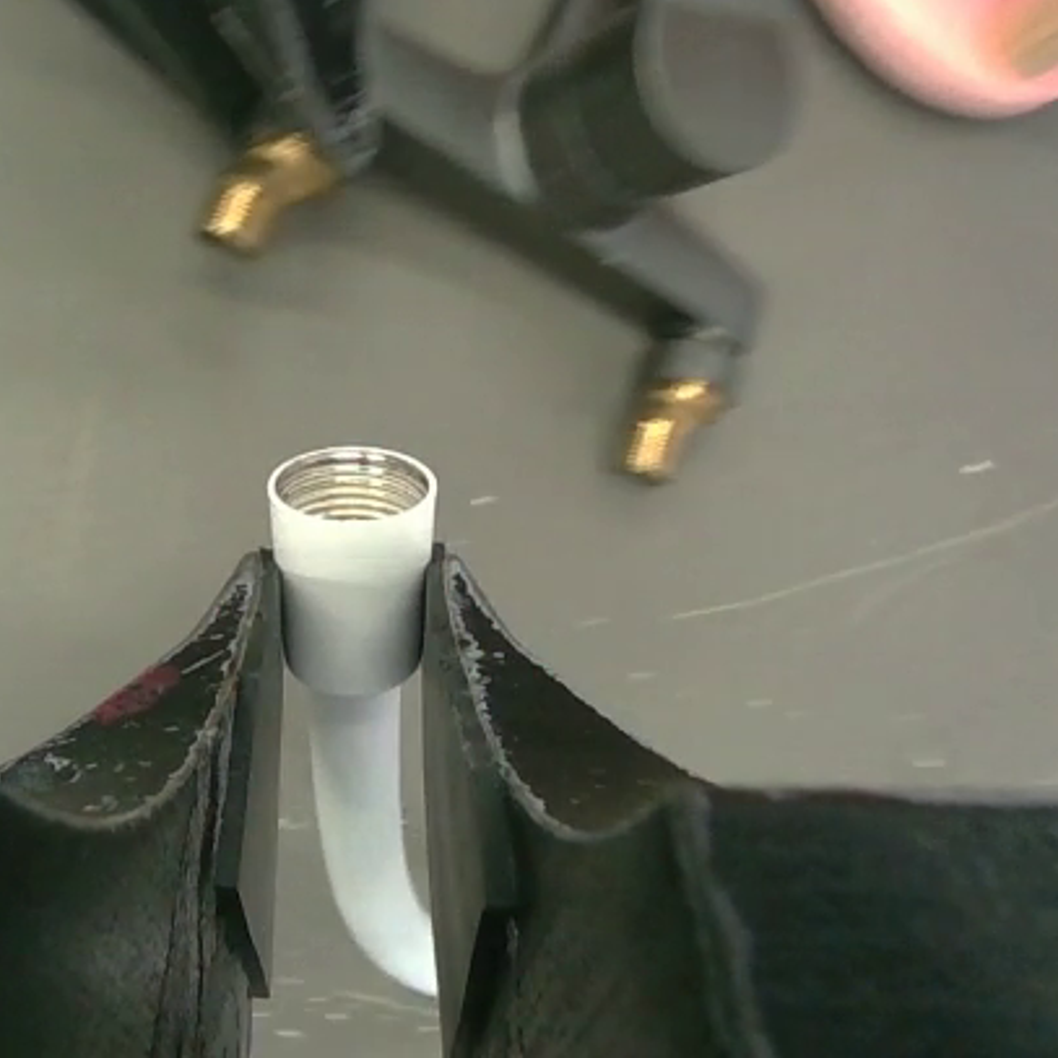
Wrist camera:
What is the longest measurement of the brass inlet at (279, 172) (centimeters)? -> About 4 centimetres.
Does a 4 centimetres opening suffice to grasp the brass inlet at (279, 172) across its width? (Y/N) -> Y.
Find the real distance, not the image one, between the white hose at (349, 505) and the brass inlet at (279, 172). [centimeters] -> Roughly 15 centimetres.
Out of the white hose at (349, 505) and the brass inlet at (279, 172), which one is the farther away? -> Farther: the brass inlet
